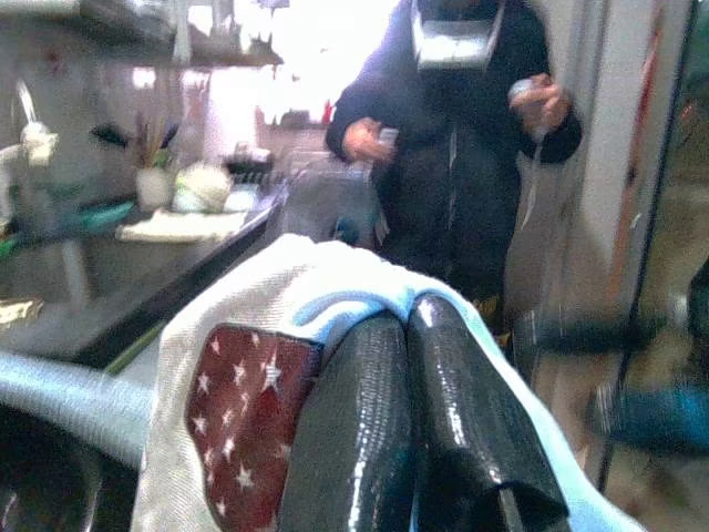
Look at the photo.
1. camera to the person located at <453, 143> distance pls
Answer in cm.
about 99.2 cm
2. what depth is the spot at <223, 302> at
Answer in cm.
about 11.2 cm
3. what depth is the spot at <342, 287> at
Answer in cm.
about 8.6 cm
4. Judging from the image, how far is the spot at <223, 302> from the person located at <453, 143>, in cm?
about 95.9 cm
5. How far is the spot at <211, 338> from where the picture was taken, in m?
about 0.112 m
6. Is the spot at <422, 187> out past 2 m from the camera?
nope
